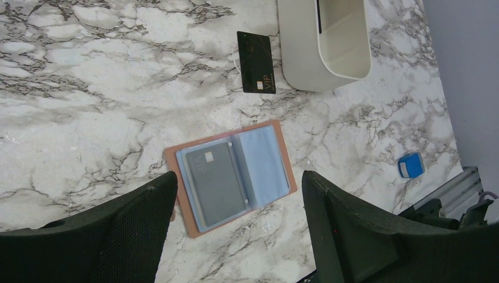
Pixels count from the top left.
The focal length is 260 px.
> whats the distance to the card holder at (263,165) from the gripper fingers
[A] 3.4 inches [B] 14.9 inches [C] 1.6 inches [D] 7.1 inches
D
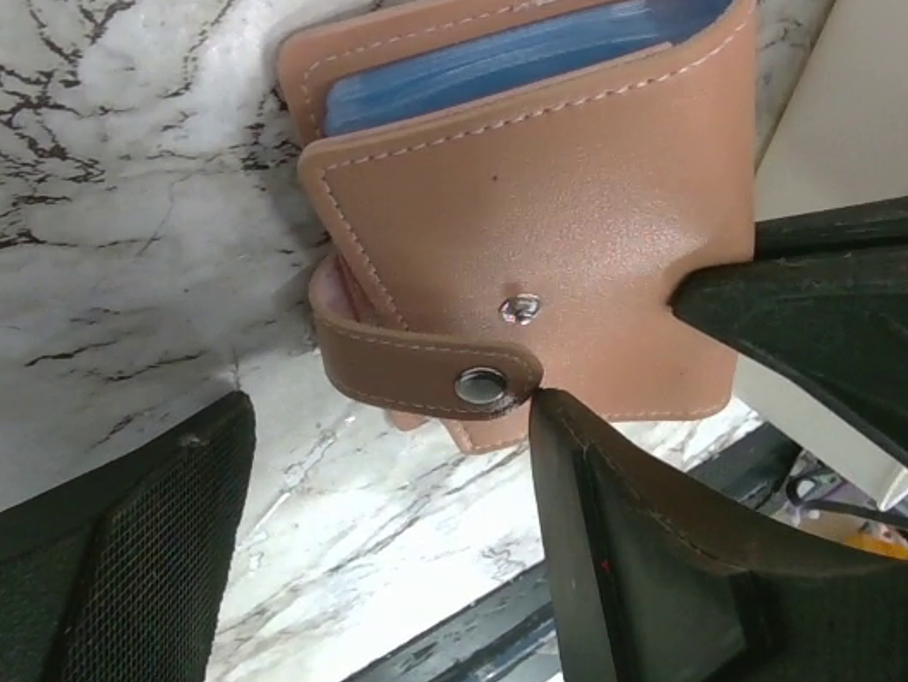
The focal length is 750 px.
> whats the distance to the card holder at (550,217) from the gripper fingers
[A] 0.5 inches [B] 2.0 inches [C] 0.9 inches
B
